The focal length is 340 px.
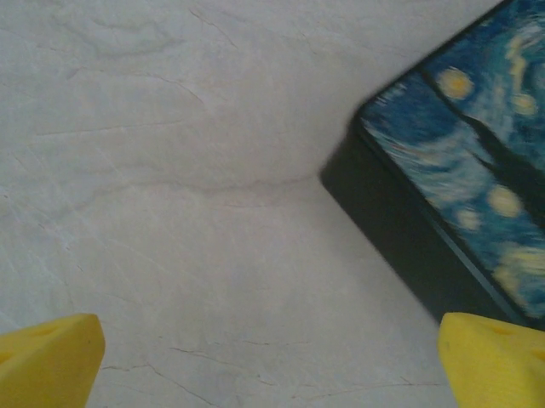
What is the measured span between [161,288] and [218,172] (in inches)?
3.44

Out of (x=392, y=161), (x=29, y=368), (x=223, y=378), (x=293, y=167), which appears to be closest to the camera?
(x=29, y=368)

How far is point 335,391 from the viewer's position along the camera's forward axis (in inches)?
8.25

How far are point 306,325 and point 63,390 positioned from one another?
16.2 centimetres

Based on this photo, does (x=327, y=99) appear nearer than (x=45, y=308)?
No

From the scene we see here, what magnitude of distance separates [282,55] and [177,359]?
0.760 ft

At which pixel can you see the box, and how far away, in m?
[477, 162], 0.159 m

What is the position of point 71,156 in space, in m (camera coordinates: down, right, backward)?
(-0.034, -0.137, -0.232)

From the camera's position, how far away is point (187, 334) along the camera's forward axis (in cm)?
21.1

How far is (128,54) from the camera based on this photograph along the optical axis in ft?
0.831

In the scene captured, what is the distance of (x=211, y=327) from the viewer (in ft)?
0.698

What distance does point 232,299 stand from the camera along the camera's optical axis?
21.8cm

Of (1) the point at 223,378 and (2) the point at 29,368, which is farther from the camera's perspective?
(1) the point at 223,378

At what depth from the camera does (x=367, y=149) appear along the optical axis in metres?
0.162

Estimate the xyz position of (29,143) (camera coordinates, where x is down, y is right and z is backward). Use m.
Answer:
(-0.044, -0.167, -0.232)

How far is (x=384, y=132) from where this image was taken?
159mm

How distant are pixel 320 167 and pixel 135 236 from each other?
13.7cm

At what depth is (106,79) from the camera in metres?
0.247
